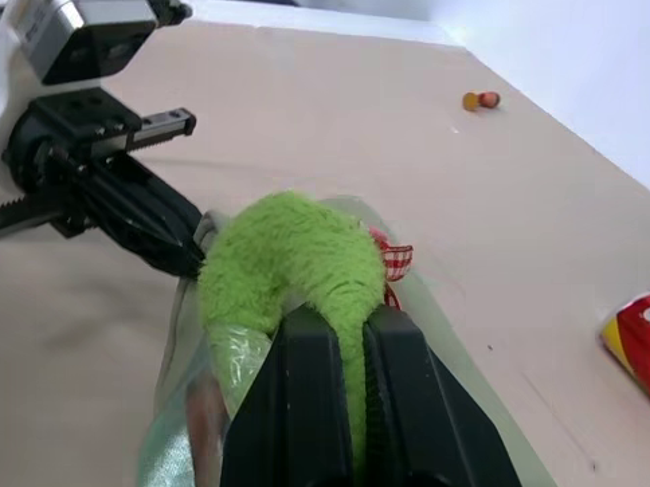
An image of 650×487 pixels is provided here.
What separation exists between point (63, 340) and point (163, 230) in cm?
13.9

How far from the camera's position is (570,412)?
37.1 centimetres

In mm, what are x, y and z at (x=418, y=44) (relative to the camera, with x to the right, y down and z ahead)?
(150, -322, 884)

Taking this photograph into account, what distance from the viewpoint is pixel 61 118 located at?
21.6cm

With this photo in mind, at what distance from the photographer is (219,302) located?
0.352 feet

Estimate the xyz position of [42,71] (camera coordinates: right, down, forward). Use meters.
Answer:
(-0.107, -0.066, 0.196)

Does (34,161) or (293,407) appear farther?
(34,161)

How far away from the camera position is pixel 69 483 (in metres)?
0.246

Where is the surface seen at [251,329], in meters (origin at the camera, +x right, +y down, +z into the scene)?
(-0.015, 0.017, 0.104)

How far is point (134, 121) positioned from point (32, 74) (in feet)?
0.144

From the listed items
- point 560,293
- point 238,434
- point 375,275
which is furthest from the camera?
point 560,293

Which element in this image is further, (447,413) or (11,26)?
(11,26)

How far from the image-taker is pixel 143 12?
200 millimetres

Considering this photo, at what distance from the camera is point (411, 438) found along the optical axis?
6.4cm

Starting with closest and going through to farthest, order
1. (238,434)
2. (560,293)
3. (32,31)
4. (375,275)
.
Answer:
(238,434)
(375,275)
(32,31)
(560,293)

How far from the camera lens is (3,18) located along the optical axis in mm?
198

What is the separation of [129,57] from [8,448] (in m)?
0.199

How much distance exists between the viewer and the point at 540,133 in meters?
0.737

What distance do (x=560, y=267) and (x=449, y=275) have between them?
0.409 feet

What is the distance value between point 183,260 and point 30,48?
100 mm

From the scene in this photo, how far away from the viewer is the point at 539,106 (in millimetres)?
810

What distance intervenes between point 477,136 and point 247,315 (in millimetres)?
624
